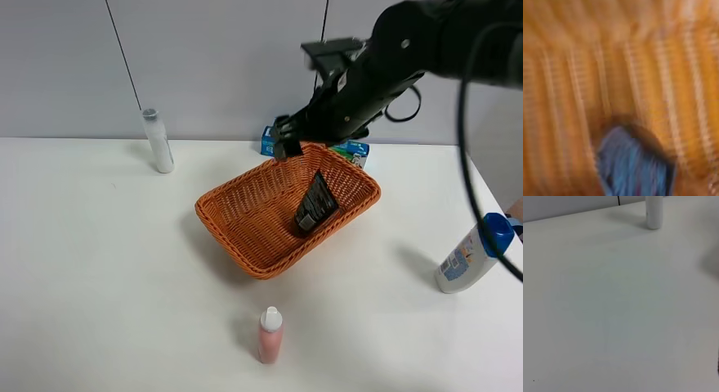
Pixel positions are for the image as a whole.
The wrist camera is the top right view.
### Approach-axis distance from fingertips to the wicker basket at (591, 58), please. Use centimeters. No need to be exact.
17

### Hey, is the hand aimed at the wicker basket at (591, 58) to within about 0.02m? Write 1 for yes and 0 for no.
0

